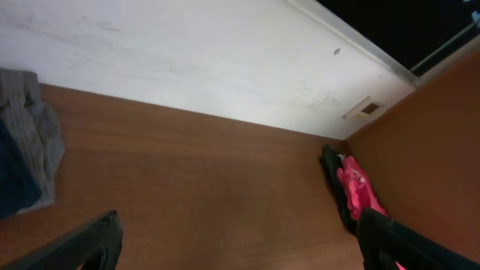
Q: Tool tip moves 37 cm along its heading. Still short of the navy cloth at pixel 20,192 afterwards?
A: no
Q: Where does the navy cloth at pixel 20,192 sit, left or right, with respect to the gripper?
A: The navy cloth at pixel 20,192? left.
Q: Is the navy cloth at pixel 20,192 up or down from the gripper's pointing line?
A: It's down in the gripper's frame.
